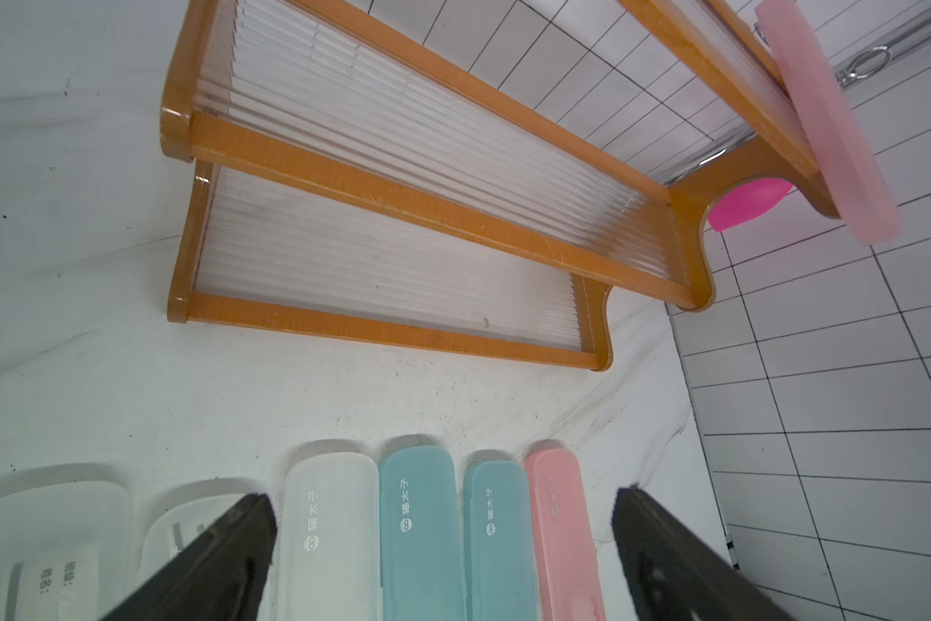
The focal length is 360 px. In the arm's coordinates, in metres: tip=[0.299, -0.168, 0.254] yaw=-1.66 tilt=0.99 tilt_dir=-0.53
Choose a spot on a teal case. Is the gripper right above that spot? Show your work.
Teal case: pixel (421, 546)
Spot straight below the gripper: (266, 473)
Error right in the image ≈ 0.136 m
Error up in the image ≈ -0.058 m
Image right, in the arm's axes = (cos(yaw), sin(yaw)) = (cos(-1.66), sin(-1.66)) = (-0.089, -0.996)
Image up, in the arm's axes = (-sin(yaw), cos(yaw)) = (0.996, -0.089)
Move = error right * image right + error up * image up = 0.136 * (-0.089, -0.996) + (-0.058) * (0.996, -0.089) = (-0.070, -0.130) m
Target = tip + move = (0.299, -0.168) + (-0.070, -0.130) = (0.229, -0.298) m
Length of the move = sqrt((-0.070)^2 + (-0.130)^2) = 0.148 m
Lined up (within 0.02 m)? 0.148 >= 0.02, so no
